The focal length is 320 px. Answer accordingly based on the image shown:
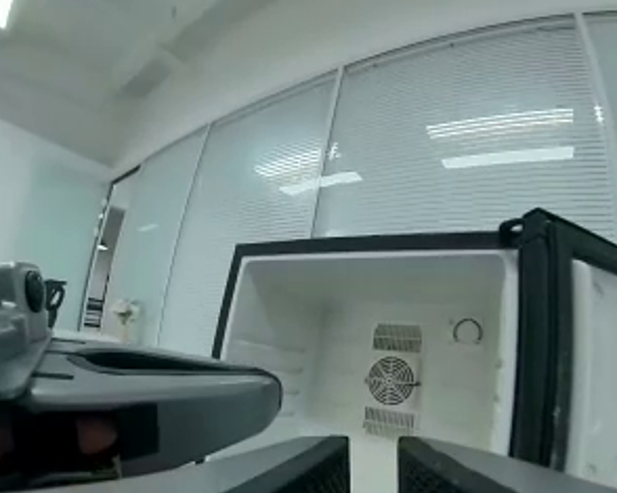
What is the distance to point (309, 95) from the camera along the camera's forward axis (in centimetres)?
156.9

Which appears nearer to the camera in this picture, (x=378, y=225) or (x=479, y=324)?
(x=479, y=324)

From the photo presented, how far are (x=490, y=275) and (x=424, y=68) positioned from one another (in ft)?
3.937

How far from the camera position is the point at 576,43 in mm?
799

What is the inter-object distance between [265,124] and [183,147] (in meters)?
0.866

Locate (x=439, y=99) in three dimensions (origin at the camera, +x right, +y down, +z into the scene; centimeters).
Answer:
(47.6, -57.3, 109.0)

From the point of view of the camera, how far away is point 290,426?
52.6 centimetres

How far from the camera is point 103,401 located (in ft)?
0.300

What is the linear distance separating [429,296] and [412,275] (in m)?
0.093

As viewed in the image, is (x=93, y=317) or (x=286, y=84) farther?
(x=93, y=317)

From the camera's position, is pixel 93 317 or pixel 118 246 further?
pixel 93 317

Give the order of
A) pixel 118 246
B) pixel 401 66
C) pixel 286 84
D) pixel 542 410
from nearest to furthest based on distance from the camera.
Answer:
pixel 542 410 < pixel 401 66 < pixel 286 84 < pixel 118 246

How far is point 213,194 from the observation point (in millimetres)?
1828

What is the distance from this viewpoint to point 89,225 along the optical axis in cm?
309.1

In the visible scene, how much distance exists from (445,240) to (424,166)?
82.3cm

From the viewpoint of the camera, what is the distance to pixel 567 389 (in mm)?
177

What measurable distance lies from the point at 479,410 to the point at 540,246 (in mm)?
302

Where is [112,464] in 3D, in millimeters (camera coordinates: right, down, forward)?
(-70, 70, 88)

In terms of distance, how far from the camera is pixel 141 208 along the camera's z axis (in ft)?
7.966

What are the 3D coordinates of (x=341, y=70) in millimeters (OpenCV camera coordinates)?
(132, -868, 1470)

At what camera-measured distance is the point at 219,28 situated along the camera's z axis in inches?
99.85

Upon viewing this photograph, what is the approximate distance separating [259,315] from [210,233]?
1.322 m

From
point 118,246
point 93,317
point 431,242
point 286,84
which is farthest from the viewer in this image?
point 93,317
